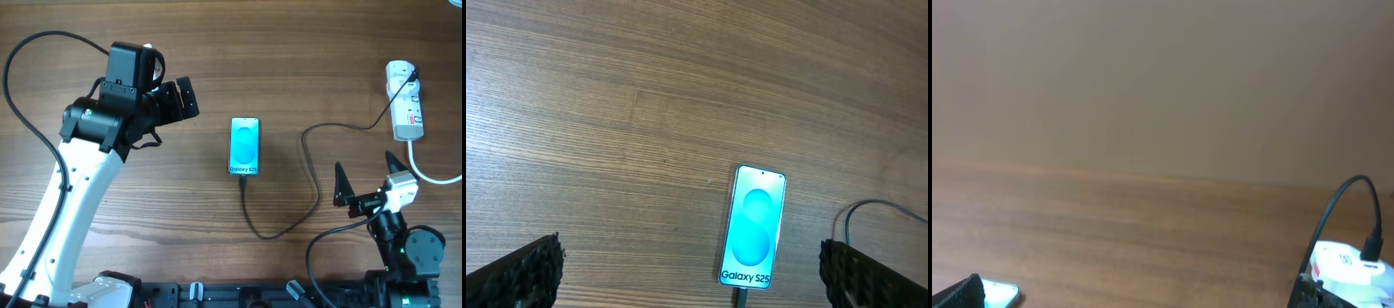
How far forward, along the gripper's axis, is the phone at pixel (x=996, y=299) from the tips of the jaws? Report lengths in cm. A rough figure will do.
19 centimeters
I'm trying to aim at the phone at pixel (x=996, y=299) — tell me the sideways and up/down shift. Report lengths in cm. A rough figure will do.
16 centimeters to the left / 19 centimeters down
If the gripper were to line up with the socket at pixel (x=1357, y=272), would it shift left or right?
right
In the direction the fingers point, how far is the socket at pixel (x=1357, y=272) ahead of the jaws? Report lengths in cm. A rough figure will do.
17 centimeters
